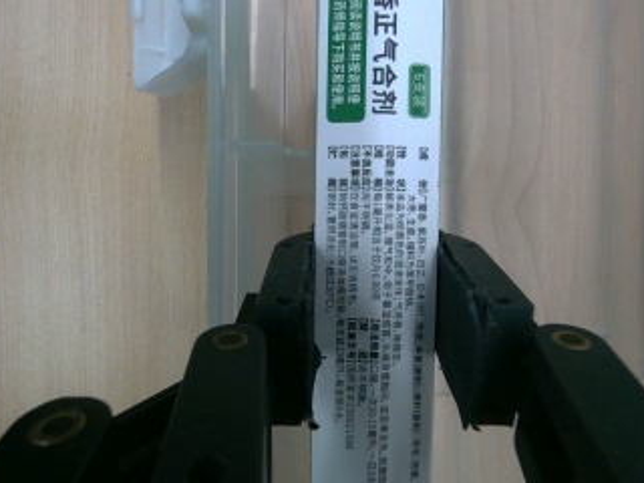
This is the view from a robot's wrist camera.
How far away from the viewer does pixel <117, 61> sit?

It's about 19.7 centimeters away.

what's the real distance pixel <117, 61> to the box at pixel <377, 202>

About 16.6 centimeters apart.

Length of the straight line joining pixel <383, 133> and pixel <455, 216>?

11.9 centimeters

